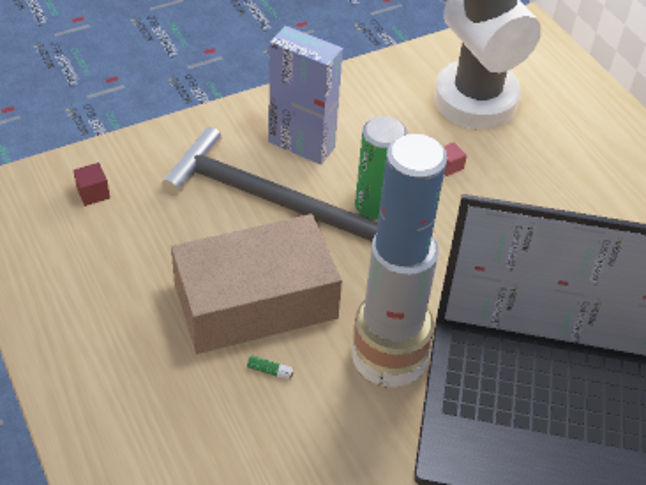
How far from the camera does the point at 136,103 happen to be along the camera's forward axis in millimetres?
2558

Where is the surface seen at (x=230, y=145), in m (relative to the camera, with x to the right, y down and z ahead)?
(-0.124, -0.130, 1.366)

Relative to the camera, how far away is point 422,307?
3.462ft

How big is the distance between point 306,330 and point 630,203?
0.466 m

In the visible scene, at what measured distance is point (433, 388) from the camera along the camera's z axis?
1.122 metres

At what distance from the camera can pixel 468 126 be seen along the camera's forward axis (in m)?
1.400

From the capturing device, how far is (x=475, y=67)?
1.356m

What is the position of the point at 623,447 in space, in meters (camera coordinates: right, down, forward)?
(0.313, 0.213, 1.086)

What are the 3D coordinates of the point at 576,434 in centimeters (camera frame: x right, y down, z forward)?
(26.6, 20.2, 109.3)

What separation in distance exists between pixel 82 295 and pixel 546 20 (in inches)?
32.72

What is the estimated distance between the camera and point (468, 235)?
1087 mm

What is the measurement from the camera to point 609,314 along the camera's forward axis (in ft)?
3.689

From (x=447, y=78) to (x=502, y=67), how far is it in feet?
0.344

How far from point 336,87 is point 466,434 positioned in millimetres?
459

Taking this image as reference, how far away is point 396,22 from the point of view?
281.5 centimetres

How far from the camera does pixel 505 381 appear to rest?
1132 mm
